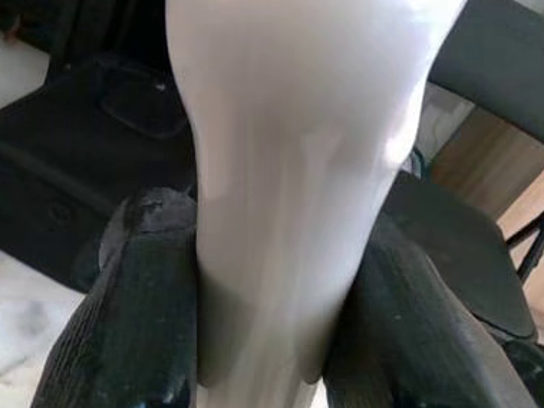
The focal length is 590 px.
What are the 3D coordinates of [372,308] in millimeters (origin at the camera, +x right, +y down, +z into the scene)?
(12, 12, 71)

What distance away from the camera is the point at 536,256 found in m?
1.07

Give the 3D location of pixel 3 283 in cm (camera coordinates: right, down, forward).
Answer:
(-46.6, 13.9, 97.8)

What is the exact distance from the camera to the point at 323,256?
69 mm

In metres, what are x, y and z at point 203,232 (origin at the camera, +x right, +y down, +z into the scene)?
(-0.009, 0.003, 0.072)

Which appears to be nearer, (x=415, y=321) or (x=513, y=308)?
(x=415, y=321)

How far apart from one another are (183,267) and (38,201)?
941 mm

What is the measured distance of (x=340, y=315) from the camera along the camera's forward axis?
0.08 meters

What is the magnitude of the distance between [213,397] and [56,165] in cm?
88.7

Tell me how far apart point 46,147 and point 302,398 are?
921mm

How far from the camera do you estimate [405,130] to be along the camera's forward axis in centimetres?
6.3

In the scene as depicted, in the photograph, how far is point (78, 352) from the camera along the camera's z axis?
0.06 metres

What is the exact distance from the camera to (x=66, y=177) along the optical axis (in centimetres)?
90.0

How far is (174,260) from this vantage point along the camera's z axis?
0.241 ft

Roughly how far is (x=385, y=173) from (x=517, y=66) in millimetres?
1019

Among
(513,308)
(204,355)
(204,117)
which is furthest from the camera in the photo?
(513,308)

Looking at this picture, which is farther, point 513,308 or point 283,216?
point 513,308

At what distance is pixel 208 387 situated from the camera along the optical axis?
0.288ft

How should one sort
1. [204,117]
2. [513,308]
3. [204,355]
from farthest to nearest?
[513,308]
[204,355]
[204,117]

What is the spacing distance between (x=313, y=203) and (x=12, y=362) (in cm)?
96.3

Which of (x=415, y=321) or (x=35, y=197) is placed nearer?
(x=415, y=321)

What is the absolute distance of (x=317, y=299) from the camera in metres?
0.07

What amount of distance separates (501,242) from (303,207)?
1078mm
